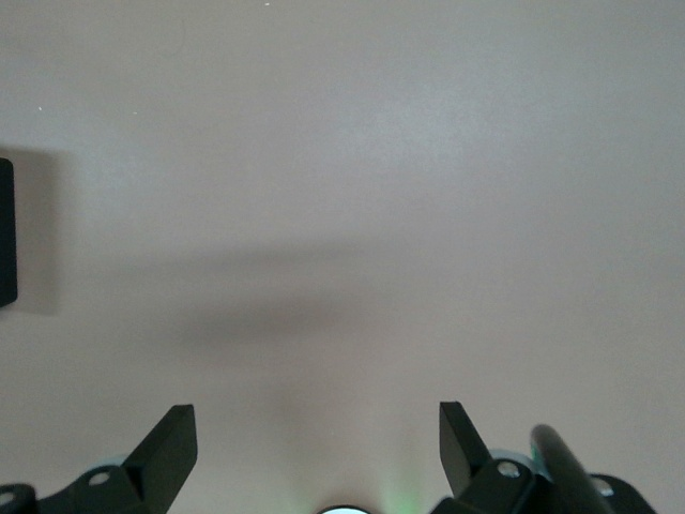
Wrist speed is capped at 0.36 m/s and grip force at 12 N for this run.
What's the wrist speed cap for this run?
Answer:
The wrist speed cap is 0.36 m/s.
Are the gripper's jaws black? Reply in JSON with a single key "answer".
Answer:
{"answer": "yes"}
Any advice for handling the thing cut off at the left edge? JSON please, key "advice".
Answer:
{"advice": "Move the camera left to see all of it before trying a grasp, since most of it may be out of frame."}
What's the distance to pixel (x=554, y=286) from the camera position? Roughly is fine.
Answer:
614 mm.
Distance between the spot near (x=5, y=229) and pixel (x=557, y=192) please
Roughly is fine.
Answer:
812 mm.
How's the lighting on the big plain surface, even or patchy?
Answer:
Patchy, with soft shadows
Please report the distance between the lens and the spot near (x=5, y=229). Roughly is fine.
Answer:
613 mm.
